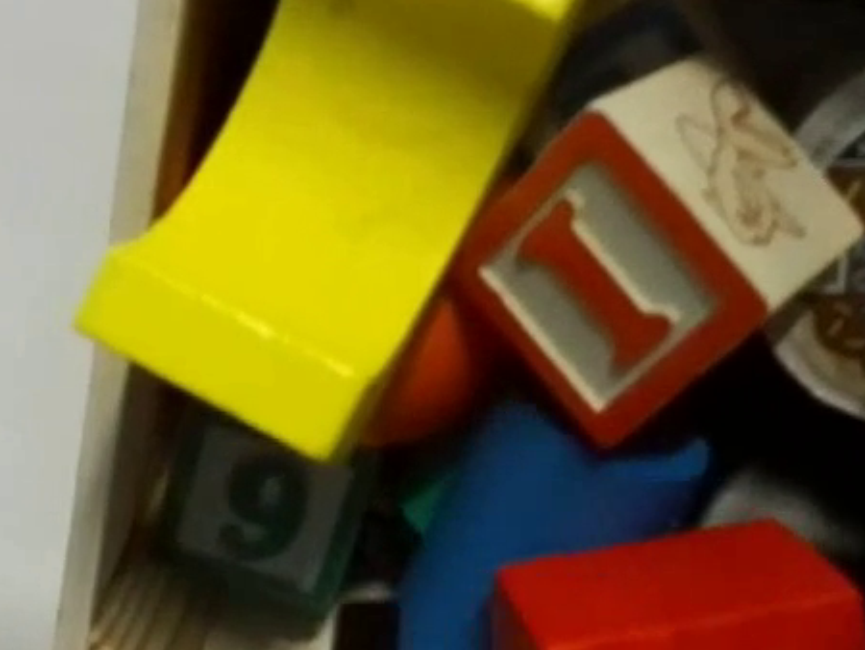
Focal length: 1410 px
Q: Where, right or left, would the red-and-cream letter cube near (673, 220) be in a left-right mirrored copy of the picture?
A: left
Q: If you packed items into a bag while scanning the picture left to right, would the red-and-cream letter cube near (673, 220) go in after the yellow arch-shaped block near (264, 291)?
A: yes
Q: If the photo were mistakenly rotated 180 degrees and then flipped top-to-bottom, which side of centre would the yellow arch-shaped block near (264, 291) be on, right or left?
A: right
